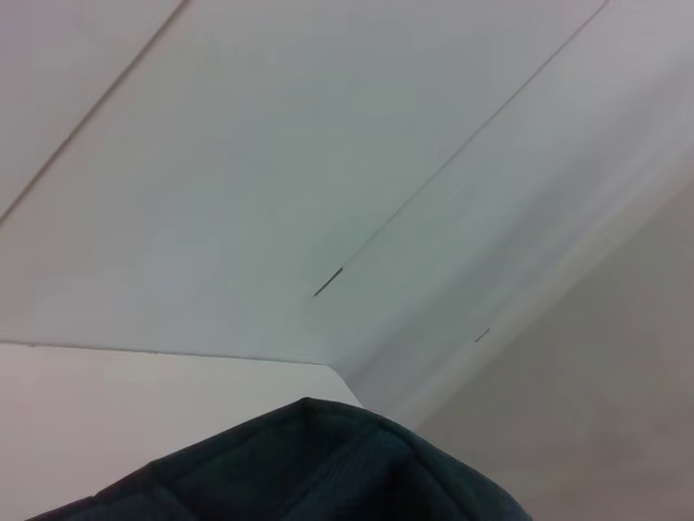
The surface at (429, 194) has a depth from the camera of 69.9 cm.
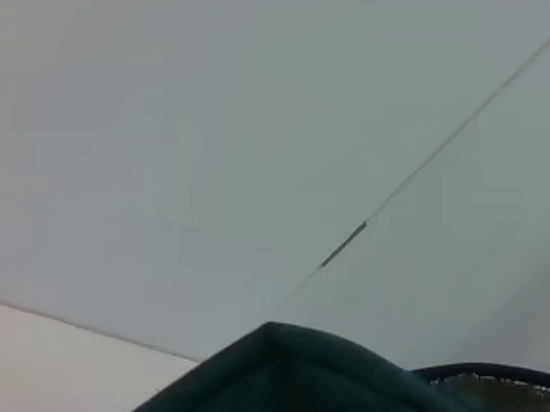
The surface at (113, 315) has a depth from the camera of 61.3 cm.
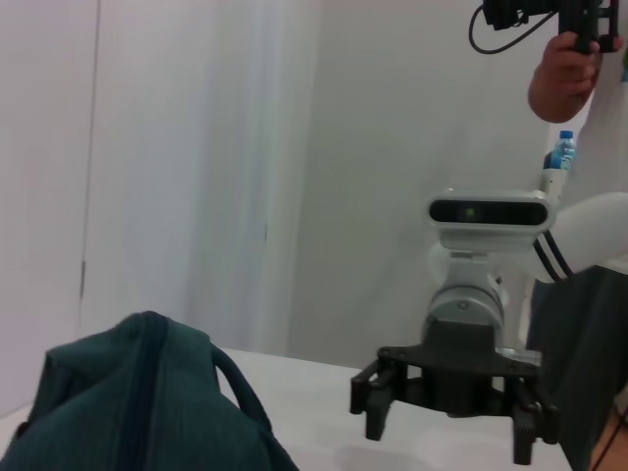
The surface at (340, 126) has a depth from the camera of 173.6 cm.
